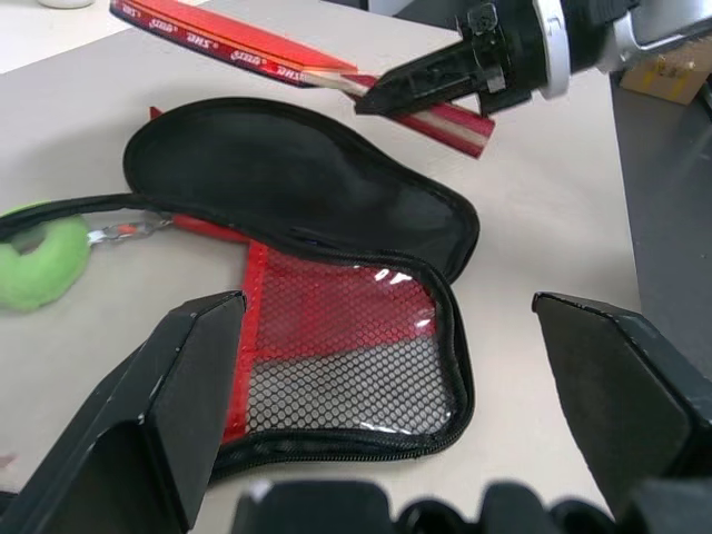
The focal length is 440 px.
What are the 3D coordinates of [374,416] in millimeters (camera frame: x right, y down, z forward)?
(9, 71, 211)

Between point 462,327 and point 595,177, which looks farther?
point 595,177

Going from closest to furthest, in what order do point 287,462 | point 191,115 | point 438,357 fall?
1. point 287,462
2. point 438,357
3. point 191,115

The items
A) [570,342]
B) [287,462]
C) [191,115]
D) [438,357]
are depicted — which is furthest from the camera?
[191,115]

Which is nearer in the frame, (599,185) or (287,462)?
(287,462)

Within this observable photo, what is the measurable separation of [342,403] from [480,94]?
0.186 meters

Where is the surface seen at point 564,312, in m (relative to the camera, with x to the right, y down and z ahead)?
(0.044, 0.009, 0.092)

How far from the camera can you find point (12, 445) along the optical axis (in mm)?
190

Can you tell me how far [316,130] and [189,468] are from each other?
36.8cm

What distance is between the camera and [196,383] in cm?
7.2

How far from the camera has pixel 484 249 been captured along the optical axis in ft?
1.030

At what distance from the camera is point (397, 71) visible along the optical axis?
250mm

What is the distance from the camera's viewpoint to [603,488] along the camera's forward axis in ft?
0.248

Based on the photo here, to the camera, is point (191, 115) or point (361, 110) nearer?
point (361, 110)

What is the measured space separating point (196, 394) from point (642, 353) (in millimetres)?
72

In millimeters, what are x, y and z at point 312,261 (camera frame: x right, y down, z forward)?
(-26, -5, 267)

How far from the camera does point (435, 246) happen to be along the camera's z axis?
30.6cm

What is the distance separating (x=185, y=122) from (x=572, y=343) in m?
0.370

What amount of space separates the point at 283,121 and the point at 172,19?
150 millimetres

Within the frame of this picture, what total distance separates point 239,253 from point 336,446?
0.460ft

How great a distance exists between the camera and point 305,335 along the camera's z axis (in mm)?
237

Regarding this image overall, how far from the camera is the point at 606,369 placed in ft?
0.248

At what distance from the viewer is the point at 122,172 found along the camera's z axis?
0.338 m
